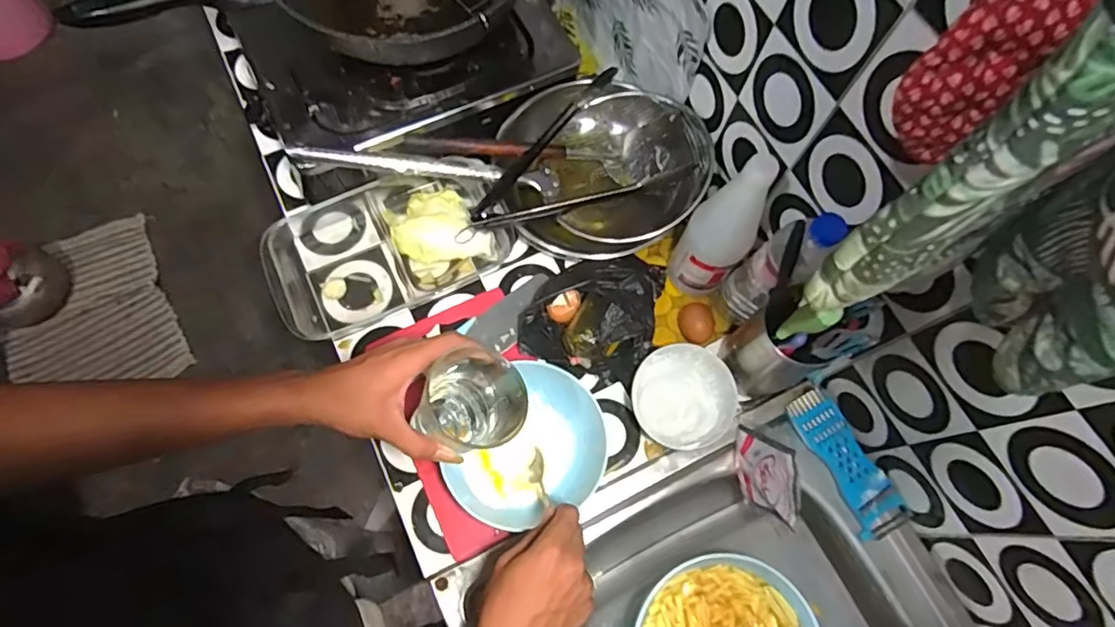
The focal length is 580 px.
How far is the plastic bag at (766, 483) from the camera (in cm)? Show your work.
Endpoints: (740, 426), (794, 527)
True size ~ 12.2 cm
Size in pixels = sqrt((794 - 740)**2 + (527 - 426)**2) = 115 px
Depth = focal length * true size / size in pixels = 580 * 12.2 / 115 = 61.5 cm
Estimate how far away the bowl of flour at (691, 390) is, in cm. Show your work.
Endpoints: (630, 397), (739, 397)
True size ~ 12.7 cm
Size in pixels = 739 - 630 = 109 px
Depth = focal length * true size / size in pixels = 580 * 12.7 / 109 = 67.6 cm
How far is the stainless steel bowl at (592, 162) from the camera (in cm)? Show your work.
Endpoints: (497, 136), (711, 137)
True size ~ 27.0 cm
Size in pixels = sqrt((711 - 497)**2 + (137 - 136)**2) = 214 px
Depth = focal length * true size / size in pixels = 580 * 27.0 / 214 = 73.2 cm
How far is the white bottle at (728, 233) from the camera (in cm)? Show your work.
Endpoints: (778, 164), (669, 279)
True size ~ 17.6 cm
Size in pixels = sqrt((778 - 669)**2 + (279 - 164)**2) = 158 px
Depth = focal length * true size / size in pixels = 580 * 17.6 / 158 = 64.6 cm
